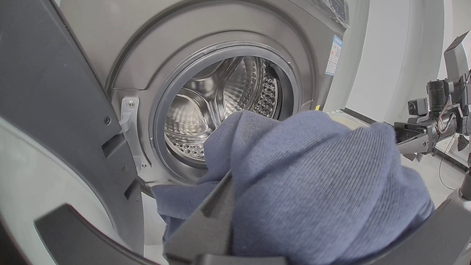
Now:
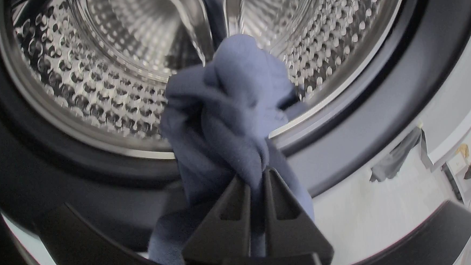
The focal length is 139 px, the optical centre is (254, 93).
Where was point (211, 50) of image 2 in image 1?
[211, 121]
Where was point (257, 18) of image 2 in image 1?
[231, 101]
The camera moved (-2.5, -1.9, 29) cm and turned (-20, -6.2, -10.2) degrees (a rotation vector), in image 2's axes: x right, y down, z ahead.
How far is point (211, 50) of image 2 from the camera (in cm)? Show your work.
Same point in image 1: (211, 121)
Lens distortion: small
Without the rotation = (211, 121) rotated by (20, 6.2, 10.2) degrees = (227, 66)
Parallax in x = 227 - 211 = 16 px
Pixels from centre = 227 - 254 = -27 px
Depth = (focal length * move right - pixels from centre * move ahead) / parallax = (139 * (-2.5) - (-27) * 29) / 16 = (-347.5 - (-783)) / 16 = 435.5 / 16 = 27.2 cm
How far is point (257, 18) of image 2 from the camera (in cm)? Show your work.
Same point in image 1: (231, 101)
Lens distortion: too large to triangulate
Estimated depth ≈ 27.2 cm
